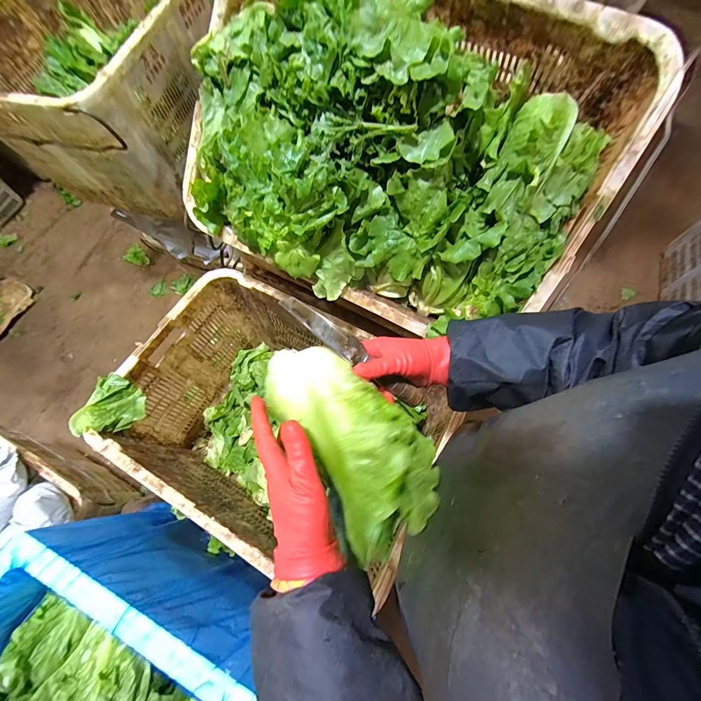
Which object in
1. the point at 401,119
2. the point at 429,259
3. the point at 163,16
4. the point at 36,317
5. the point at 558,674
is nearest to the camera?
the point at 558,674

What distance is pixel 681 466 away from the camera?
0.133 metres

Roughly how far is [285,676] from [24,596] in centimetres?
53.5

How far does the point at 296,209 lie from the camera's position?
1.674 feet

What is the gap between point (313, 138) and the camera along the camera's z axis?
19.00 inches

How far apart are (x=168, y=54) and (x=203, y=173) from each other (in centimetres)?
38.7

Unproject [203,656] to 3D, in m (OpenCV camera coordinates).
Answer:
(-0.195, 0.406, 0.432)

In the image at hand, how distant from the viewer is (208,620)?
0.494 meters

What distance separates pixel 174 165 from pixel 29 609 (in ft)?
3.136

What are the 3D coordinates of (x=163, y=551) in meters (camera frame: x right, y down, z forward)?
(-0.357, 0.385, 0.622)

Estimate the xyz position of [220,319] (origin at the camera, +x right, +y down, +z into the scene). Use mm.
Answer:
(-360, -87, 900)

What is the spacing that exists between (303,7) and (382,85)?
14.6 centimetres

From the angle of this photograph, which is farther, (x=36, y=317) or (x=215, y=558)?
(x=36, y=317)

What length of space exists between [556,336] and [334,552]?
0.297m

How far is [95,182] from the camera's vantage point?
855 millimetres

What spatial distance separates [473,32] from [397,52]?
21.0 centimetres

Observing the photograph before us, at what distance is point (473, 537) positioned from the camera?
0.242 meters

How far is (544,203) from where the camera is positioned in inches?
20.37

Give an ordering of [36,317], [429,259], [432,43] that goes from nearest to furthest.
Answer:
[432,43] → [429,259] → [36,317]

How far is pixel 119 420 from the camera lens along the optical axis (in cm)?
68.5

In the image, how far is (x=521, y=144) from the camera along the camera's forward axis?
1.632 ft

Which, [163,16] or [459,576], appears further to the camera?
[163,16]

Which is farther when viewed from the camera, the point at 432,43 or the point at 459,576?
the point at 432,43
